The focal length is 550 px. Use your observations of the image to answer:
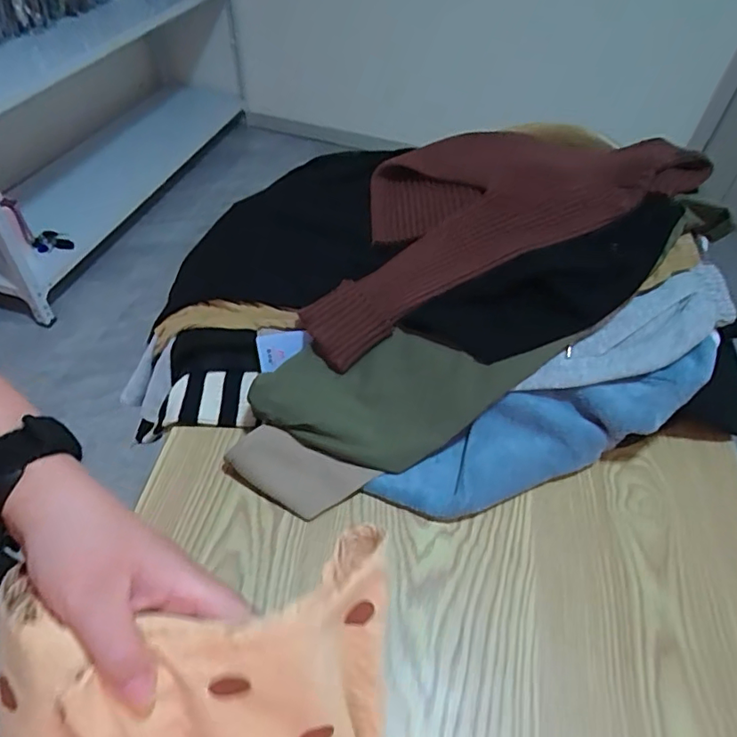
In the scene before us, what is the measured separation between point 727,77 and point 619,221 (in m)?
2.115

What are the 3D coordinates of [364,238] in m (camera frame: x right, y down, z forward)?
(-0.005, -0.146, 0.622)

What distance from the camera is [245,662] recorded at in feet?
0.842

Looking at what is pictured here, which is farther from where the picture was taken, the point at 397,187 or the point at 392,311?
the point at 397,187

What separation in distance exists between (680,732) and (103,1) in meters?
2.227

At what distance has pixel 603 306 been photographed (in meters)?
0.556

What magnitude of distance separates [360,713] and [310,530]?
0.173m

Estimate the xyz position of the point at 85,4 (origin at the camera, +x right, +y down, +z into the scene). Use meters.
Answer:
(-0.877, -1.129, 1.708)

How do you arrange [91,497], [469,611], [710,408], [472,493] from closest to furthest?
1. [91,497]
2. [469,611]
3. [472,493]
4. [710,408]

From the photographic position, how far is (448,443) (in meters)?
0.540

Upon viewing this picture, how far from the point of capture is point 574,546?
0.500 m

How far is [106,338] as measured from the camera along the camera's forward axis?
5.284ft

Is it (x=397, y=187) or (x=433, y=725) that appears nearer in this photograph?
(x=433, y=725)

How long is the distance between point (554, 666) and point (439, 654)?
92mm

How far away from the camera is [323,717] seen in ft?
0.960

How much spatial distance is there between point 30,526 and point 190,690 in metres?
0.109

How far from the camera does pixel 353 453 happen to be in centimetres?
52.1

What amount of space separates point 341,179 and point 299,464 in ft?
1.258

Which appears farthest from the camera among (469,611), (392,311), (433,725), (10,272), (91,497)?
(10,272)

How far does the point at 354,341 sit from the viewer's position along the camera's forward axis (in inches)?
21.37

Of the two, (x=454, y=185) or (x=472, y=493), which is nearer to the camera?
(x=472, y=493)

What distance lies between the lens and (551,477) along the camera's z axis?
54.1cm

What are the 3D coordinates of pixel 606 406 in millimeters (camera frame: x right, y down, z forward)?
(233, 37, 538)
